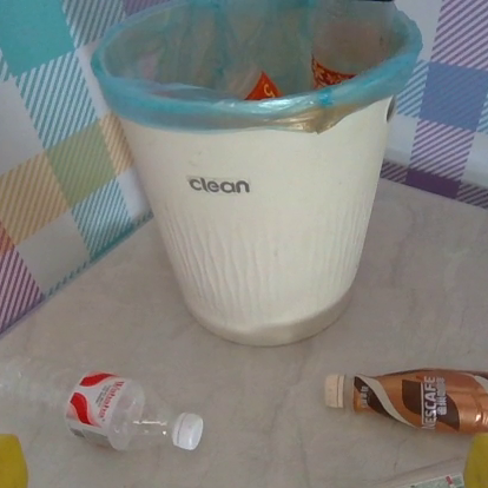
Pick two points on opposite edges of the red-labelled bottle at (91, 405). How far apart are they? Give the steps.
Real size ≈ 6.5 cm
Edge pixels: (82, 439), (101, 371)
Size in the image = √((101 - 82)² + (439 - 371)²) = 71 px
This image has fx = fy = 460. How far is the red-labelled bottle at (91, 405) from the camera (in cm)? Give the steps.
Depth = focal length · real size / size in the image = 460 · 6.5 / 71 = 42.1 cm
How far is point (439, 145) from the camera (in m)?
0.728
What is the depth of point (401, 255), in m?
0.619
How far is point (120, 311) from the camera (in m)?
0.588
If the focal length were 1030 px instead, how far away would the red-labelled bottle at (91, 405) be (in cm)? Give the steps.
Depth = focal length · real size / size in the image = 1030 · 6.5 / 71 = 94.3 cm
